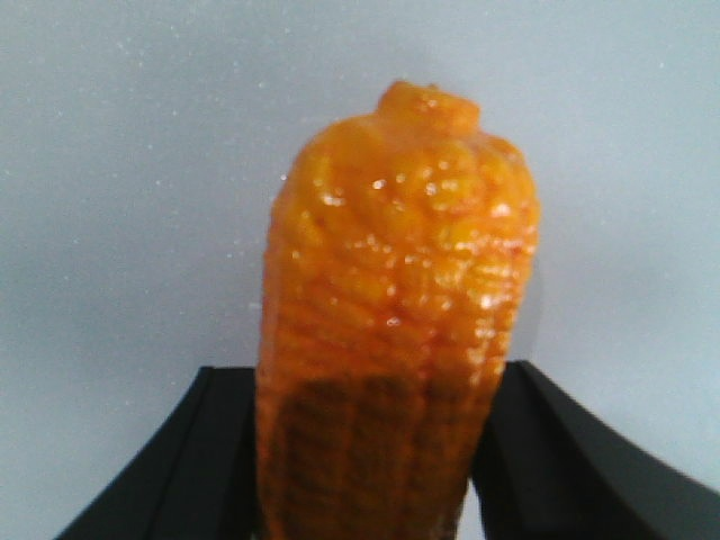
Comparing how far the spot at pixel (480, 359) and the spot at pixel (159, 165) are from the camera, the farther is the spot at pixel (159, 165).
The estimated depth of the spot at pixel (86, 334) from the camera is 5.1 inches.
The spot at pixel (42, 404) sits 5.2 inches from the camera.
Depth-wise, of the spot at pixel (495, 296) and the spot at pixel (581, 154), the nearer is the spot at pixel (495, 296).
Relative to the camera, the spot at pixel (612, 482) sits at a depth of 2.9 inches.
Measured point to point, the spot at pixel (495, 296) and the spot at pixel (612, 482) are 1.1 inches apart.
